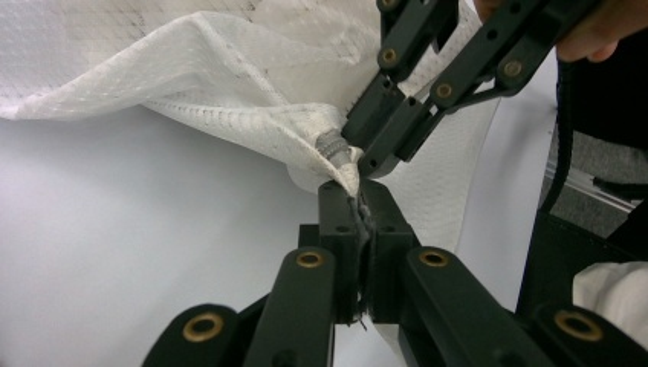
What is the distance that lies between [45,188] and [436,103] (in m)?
0.23

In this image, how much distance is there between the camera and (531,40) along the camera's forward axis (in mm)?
111

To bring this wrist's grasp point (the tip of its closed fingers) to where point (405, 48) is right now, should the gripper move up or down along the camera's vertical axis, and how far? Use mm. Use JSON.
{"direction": "up", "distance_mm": 61}

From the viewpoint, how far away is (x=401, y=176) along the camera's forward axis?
0.24 meters

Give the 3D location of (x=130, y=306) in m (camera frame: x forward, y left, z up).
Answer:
(0.173, 0.102, -0.065)

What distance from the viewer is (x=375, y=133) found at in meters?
0.13

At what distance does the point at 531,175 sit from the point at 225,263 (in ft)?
0.75

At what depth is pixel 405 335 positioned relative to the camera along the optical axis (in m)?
0.07

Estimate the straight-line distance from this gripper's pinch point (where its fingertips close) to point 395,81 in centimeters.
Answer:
6.3

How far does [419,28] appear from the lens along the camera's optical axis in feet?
0.42

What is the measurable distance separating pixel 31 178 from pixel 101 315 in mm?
108

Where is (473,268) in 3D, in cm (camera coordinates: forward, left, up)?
(20.6, -9.3, -5.3)

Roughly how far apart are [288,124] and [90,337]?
145mm

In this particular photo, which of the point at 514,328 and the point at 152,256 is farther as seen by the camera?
the point at 152,256

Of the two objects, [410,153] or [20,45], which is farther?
[20,45]

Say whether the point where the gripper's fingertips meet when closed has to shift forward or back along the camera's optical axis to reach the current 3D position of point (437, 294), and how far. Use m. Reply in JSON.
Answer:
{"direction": "back", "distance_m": 0.054}

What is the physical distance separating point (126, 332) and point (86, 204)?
8.7 centimetres

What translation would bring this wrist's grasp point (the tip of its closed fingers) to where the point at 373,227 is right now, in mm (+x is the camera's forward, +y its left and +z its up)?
(-32, -3, -3)

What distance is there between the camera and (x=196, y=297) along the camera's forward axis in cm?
17.9

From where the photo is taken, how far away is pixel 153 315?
17.2cm

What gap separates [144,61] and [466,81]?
158mm

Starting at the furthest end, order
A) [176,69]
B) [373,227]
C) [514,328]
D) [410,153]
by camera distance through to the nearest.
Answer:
[176,69]
[410,153]
[373,227]
[514,328]

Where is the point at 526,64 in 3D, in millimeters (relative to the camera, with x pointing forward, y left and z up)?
(112, -69, 41)

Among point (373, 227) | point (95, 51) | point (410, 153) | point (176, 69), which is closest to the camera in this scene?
point (373, 227)

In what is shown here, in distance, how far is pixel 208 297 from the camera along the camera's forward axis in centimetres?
18.0

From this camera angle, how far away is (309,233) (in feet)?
0.30

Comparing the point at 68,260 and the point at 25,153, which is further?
the point at 25,153
